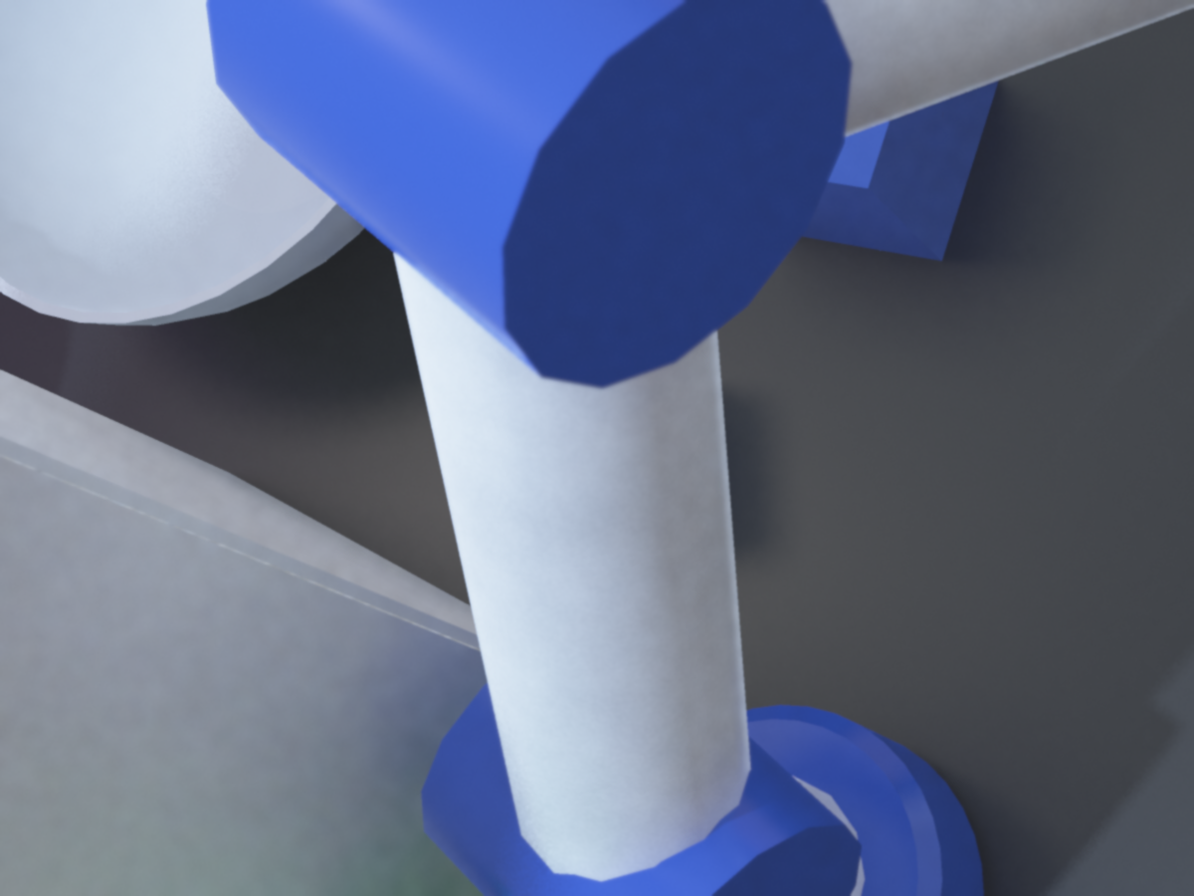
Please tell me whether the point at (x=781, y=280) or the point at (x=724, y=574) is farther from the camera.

point at (x=781, y=280)

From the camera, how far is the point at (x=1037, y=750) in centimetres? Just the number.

55.6

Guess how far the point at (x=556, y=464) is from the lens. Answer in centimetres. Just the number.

36.2

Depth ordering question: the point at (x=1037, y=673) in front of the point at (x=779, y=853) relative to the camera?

No.

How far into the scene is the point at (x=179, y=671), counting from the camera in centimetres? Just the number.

45.2

